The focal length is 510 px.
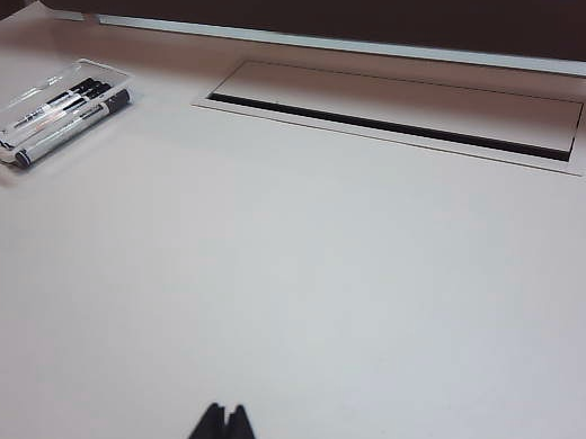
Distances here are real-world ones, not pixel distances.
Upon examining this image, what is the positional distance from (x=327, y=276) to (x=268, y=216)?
0.08 metres

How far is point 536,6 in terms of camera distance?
480 millimetres

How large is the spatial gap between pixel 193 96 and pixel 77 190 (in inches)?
7.23

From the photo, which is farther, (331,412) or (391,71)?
(391,71)

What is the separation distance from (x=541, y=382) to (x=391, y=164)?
222 mm

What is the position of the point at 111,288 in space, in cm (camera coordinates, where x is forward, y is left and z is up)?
(39.1, 14.0, -5.3)

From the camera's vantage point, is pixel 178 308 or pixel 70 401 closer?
pixel 70 401

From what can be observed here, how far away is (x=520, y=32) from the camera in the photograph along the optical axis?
0.51 metres

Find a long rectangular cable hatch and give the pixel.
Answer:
(394, 117)

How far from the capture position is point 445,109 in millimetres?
513

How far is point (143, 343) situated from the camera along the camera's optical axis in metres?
0.35

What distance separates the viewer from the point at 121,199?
47.0cm

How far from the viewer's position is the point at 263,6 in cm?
62.0

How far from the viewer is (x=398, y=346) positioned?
0.33 m

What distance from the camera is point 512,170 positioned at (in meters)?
0.43

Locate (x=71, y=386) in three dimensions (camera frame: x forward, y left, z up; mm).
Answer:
(330, 145, -109)

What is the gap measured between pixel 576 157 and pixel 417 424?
0.917ft

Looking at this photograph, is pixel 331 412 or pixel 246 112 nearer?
pixel 331 412
